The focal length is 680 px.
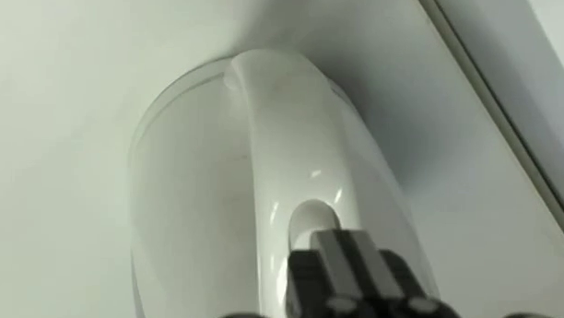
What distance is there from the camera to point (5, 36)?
0.40m

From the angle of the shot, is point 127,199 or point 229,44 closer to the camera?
point 229,44

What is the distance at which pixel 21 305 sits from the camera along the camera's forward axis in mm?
484

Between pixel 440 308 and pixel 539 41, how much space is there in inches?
7.75

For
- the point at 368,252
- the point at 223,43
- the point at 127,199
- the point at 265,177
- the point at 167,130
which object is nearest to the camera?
the point at 368,252

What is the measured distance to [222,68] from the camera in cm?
40.2

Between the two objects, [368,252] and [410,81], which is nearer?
[368,252]

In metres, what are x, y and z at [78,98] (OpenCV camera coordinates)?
(-0.130, -0.039, 0.424)

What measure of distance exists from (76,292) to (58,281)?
0.02 meters

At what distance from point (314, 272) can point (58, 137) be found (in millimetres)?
321

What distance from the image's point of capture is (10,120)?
0.42 m

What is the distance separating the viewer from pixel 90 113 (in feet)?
1.41

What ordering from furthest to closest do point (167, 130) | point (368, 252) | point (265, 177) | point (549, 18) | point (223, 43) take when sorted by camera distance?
point (223, 43), point (167, 130), point (549, 18), point (265, 177), point (368, 252)

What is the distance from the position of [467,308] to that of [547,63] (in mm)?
278

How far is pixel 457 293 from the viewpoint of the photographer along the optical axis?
0.53 meters

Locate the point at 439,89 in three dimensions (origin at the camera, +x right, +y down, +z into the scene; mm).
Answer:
(101, -44, 456)

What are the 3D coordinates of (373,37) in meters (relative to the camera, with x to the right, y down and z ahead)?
(0.056, -0.075, 0.435)

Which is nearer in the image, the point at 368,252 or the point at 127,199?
the point at 368,252

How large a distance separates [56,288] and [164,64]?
19.0cm

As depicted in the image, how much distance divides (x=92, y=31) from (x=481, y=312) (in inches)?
14.06

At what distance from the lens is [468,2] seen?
0.37 meters

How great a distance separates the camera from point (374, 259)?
0.508ft

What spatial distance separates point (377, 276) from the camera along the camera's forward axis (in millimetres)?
146
